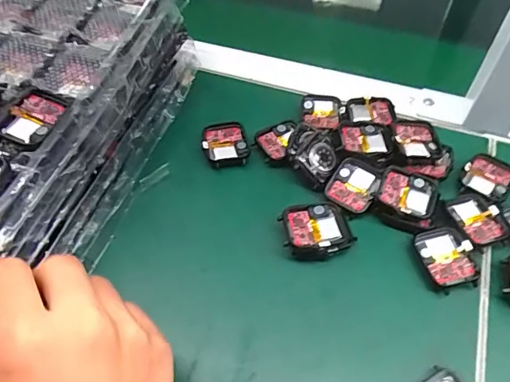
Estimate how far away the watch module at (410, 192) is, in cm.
33.4
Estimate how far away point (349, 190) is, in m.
0.339
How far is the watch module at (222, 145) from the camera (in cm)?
37.3
